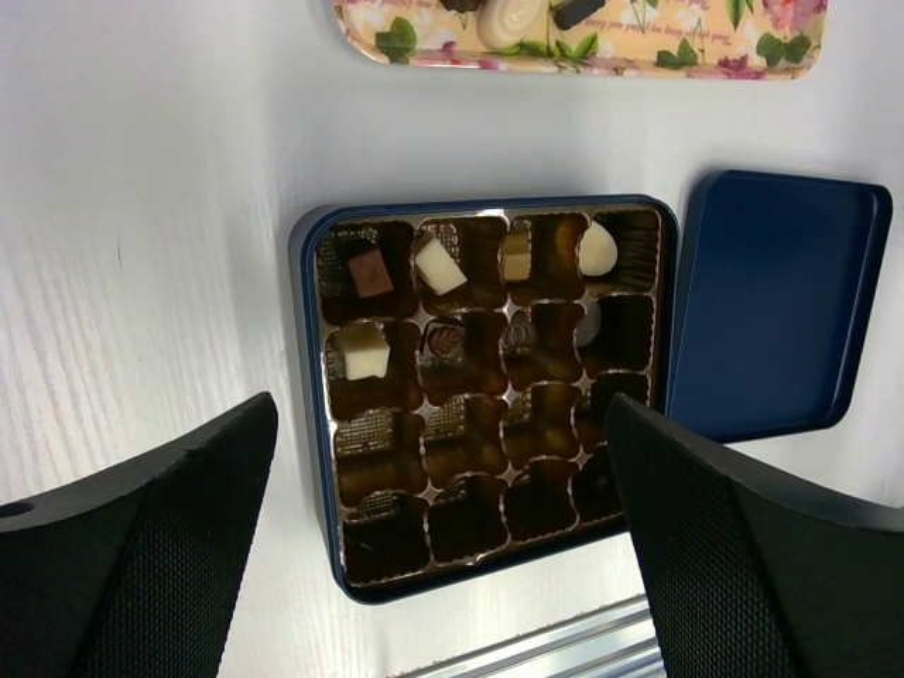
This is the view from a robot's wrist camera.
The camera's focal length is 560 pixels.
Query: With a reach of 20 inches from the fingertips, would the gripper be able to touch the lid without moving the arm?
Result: Yes
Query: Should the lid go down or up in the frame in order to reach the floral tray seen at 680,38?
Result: up
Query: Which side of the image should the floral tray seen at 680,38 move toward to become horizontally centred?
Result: left
